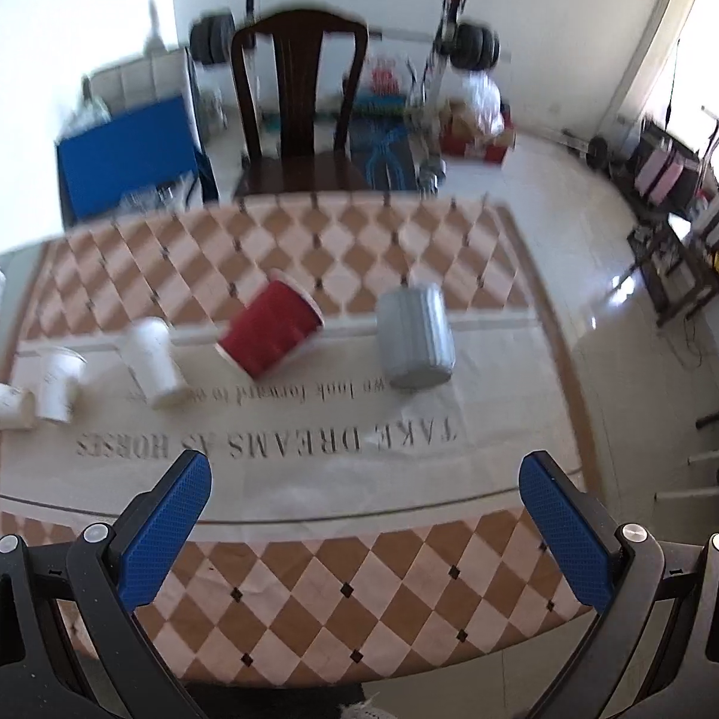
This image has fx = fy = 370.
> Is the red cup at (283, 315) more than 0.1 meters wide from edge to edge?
No
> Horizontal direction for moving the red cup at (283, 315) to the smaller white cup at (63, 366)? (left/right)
left
